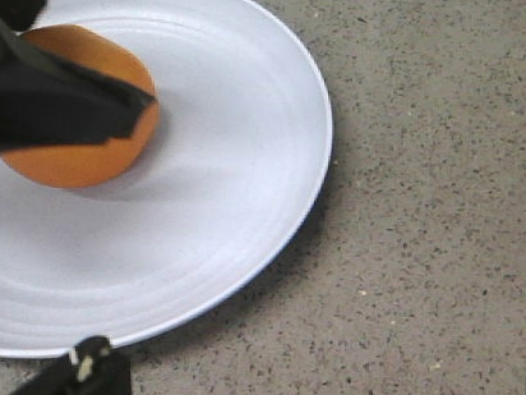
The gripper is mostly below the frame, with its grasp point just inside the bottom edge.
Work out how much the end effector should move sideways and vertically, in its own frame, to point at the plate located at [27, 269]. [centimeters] Shift 13.1 centimeters left and 5.5 centimeters down.
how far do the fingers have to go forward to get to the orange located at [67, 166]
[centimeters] Approximately 16.4 centimeters.
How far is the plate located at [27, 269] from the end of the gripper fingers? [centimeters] 20.9 centimeters away.
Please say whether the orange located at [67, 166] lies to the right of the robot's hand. Nope.
